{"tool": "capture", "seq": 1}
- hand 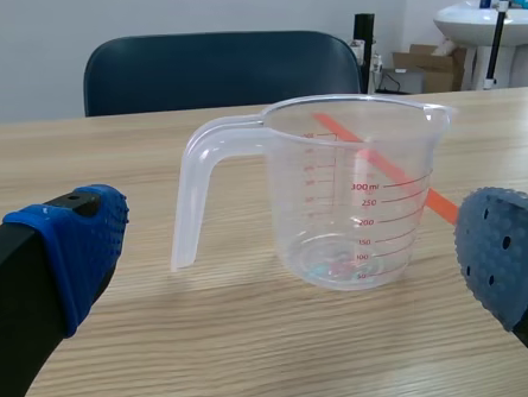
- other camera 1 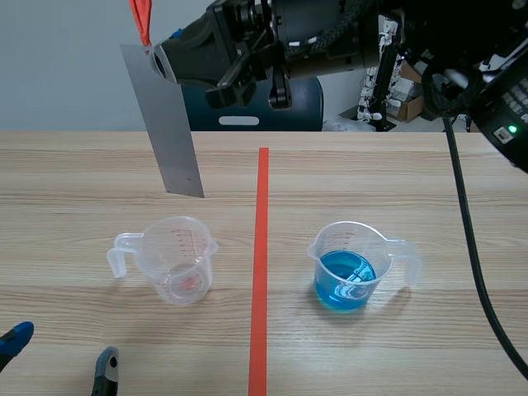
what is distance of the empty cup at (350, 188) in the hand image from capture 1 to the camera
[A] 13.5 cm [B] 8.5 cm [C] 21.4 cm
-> C
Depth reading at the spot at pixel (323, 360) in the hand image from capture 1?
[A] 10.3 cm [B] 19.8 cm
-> B
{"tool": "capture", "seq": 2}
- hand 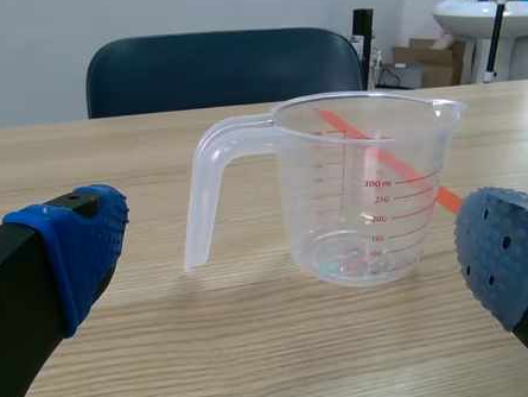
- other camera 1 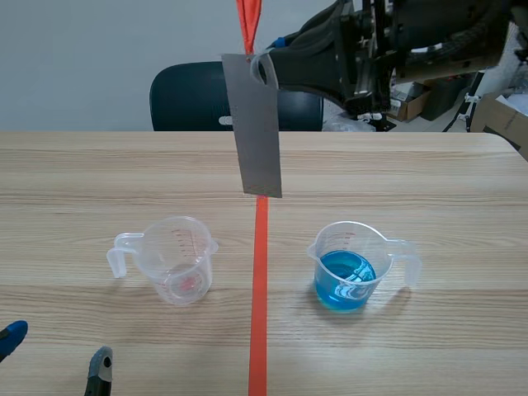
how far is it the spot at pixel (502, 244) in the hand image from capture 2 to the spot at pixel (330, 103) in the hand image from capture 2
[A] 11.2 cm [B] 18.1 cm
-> B
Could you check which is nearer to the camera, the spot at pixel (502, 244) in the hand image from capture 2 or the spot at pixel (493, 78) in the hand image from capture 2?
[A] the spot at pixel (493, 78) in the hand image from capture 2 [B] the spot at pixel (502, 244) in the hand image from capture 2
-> B
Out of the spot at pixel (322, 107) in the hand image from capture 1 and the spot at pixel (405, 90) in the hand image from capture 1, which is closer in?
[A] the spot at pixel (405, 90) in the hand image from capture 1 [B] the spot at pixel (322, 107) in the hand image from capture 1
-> B
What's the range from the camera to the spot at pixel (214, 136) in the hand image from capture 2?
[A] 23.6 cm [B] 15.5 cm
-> A
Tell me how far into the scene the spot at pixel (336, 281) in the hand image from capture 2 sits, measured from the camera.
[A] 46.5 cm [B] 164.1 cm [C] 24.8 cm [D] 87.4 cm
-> C
